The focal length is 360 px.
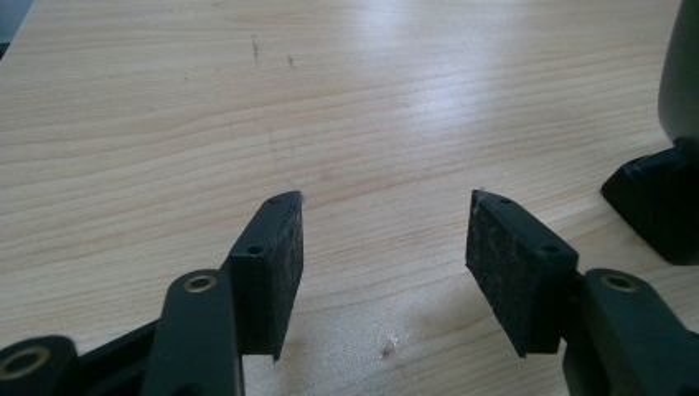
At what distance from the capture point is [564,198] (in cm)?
16.4

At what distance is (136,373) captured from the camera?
0.201 ft

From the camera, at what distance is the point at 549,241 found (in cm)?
7.3

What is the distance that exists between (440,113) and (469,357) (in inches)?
5.11

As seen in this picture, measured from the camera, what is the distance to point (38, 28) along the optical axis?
9.50 inches

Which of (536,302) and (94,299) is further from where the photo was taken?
(94,299)

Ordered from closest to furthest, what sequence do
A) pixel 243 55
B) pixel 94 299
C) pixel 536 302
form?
1. pixel 536 302
2. pixel 94 299
3. pixel 243 55

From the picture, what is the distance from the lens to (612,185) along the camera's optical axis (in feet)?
0.528

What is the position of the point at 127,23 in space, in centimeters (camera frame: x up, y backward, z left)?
(12.3, -25.0, 15.7)

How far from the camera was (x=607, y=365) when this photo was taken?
2.15 inches

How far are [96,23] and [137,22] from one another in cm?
2.7

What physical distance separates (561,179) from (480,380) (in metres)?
0.107

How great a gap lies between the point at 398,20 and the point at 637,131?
17.2cm

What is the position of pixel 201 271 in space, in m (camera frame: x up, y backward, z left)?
(-0.015, -0.071, 0.029)

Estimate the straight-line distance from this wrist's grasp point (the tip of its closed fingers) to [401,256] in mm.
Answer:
34

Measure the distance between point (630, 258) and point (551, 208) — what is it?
35 mm

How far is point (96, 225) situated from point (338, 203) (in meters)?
0.100

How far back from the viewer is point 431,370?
0.116 metres

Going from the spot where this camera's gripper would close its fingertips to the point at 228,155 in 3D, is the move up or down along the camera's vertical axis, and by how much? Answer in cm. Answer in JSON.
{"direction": "up", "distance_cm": 2.8}

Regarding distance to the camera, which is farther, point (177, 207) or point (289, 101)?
point (289, 101)

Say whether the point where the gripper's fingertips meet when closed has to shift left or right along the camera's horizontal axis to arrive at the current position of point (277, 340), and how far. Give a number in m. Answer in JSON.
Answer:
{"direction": "left", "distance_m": 0.025}

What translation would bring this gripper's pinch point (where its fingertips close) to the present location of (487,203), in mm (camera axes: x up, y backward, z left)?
(6, 22, -26)

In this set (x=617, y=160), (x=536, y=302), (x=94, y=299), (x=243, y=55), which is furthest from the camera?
(x=243, y=55)

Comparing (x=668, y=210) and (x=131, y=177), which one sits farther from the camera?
(x=131, y=177)

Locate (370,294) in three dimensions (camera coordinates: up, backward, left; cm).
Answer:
(-3.6, -13.1, -0.7)

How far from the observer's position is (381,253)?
143 millimetres

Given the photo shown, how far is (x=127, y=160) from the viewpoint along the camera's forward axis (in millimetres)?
169
